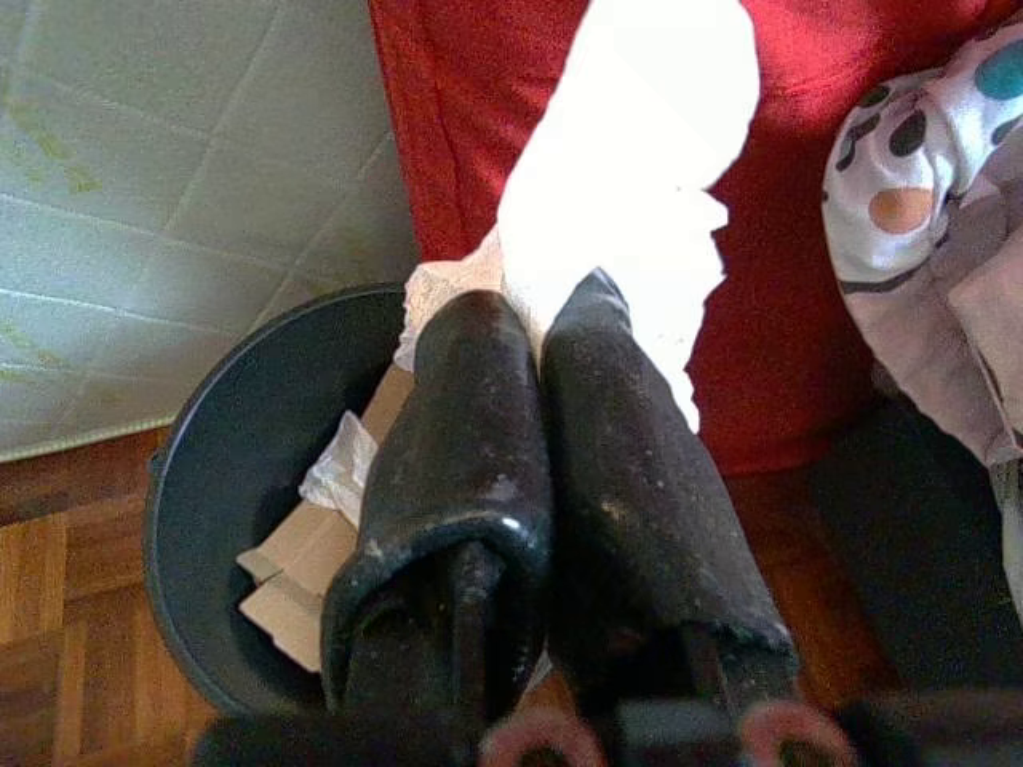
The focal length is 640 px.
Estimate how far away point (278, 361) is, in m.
0.447
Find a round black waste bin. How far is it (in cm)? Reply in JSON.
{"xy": [258, 422], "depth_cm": 46.6}
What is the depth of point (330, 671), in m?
0.065
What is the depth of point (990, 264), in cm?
28.8
